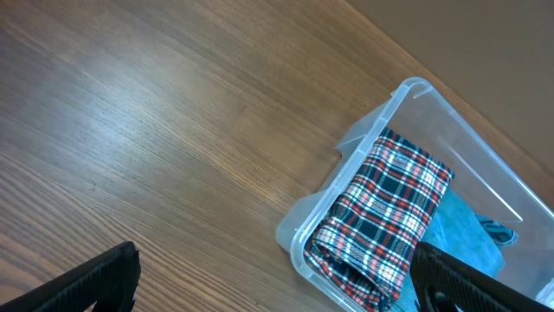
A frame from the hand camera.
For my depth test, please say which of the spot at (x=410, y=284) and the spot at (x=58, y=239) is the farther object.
spot at (x=410, y=284)

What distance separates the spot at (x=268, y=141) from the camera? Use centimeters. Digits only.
41.8

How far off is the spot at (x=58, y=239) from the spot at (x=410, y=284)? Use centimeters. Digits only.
45.1

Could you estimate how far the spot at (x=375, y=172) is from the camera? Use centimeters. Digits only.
39.7

